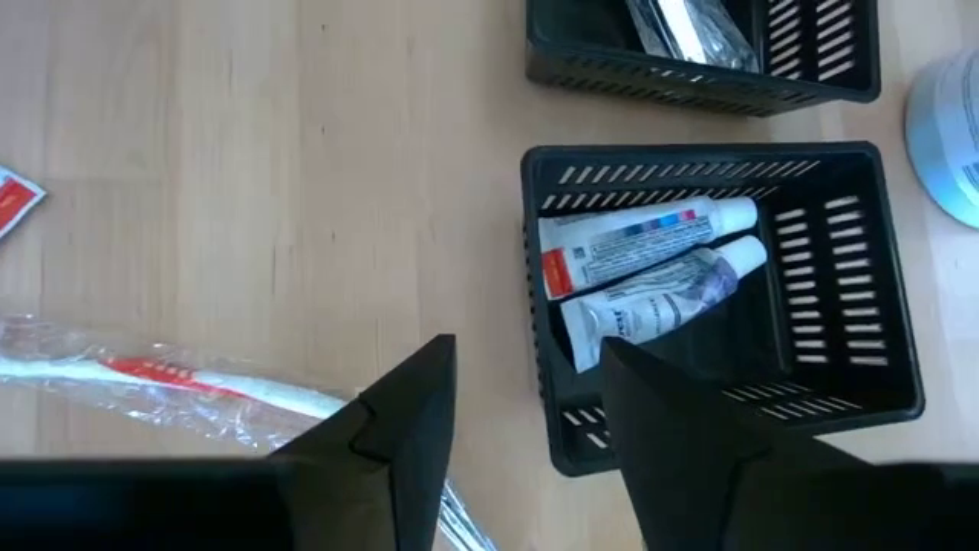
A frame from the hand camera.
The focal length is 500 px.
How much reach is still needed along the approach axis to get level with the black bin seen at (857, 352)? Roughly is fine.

0.09 meters.

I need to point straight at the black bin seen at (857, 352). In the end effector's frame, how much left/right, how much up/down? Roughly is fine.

Shift 0.15 meters to the right and 0.05 meters down.

